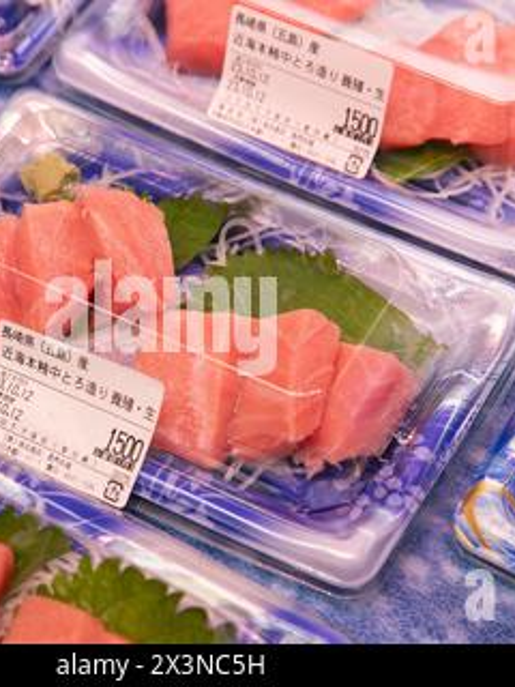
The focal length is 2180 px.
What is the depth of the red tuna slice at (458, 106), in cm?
74.1
